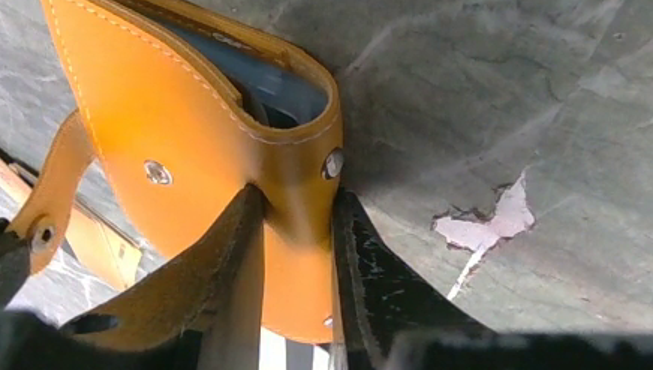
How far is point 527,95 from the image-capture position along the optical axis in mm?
102

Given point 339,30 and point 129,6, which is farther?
point 129,6

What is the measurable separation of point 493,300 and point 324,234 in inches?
1.72

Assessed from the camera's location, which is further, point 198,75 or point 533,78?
point 198,75

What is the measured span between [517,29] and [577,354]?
0.07 meters

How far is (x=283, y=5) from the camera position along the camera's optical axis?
0.389 ft

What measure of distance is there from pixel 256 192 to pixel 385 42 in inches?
1.77

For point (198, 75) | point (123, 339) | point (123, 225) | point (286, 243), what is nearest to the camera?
point (123, 339)

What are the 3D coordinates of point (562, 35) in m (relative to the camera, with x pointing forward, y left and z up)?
(0.090, -0.034, 0.021)

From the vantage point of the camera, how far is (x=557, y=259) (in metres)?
0.13

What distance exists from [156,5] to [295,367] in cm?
18.3

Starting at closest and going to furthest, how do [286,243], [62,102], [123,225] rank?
[286,243], [62,102], [123,225]

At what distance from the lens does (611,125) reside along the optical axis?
9.8 cm

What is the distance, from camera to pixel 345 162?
0.15 meters

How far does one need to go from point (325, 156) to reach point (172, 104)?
3.6 centimetres

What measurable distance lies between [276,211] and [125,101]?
0.144 ft

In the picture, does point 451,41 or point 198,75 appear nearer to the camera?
point 451,41

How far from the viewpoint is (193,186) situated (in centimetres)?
16.0

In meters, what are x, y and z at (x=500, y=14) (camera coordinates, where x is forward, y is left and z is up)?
(0.093, -0.026, 0.025)

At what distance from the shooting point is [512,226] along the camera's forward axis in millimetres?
130

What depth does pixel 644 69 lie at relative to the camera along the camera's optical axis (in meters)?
0.09

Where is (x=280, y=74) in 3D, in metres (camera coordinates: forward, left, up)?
(0.127, 0.009, 0.022)

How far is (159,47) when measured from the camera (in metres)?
0.13
